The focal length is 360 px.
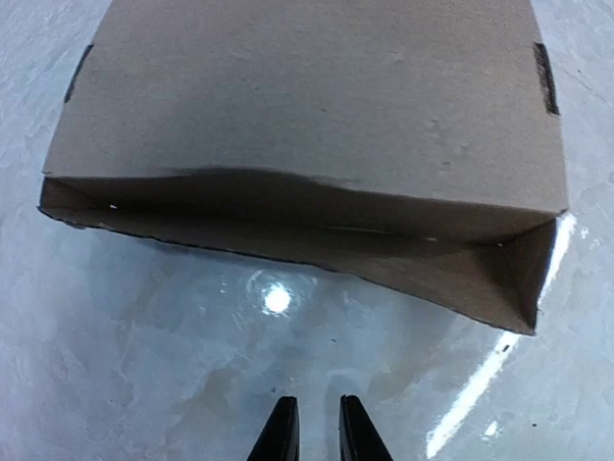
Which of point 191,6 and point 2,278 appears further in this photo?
point 2,278

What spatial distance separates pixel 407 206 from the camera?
0.096 metres

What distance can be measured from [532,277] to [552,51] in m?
0.143

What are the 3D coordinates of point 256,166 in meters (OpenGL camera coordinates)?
(-0.014, 0.017, -0.095)

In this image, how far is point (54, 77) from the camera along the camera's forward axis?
0.194 metres

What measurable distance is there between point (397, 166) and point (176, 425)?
0.137 m

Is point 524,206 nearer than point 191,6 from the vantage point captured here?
Yes

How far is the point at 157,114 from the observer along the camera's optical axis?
0.105 metres

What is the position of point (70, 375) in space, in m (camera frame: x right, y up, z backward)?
(-0.120, -0.074, -0.146)

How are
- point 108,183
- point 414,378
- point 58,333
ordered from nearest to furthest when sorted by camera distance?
point 108,183
point 414,378
point 58,333

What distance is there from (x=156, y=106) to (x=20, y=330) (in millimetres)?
159

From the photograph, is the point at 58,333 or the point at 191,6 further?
the point at 58,333

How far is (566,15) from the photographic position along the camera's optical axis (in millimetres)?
153

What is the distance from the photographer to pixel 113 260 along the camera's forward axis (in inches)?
6.10

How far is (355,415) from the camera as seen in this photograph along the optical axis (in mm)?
79

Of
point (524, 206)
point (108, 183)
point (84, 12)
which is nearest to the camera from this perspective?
point (524, 206)

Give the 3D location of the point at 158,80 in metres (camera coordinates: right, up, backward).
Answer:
(-0.050, 0.051, -0.108)

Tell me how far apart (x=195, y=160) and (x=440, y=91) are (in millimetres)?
74

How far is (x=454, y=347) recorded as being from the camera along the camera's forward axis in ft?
0.418

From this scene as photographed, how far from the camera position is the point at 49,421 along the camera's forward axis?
142 mm

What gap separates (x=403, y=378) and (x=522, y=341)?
5.2 centimetres

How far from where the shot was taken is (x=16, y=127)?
19.0 cm

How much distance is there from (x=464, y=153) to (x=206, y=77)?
0.267 ft
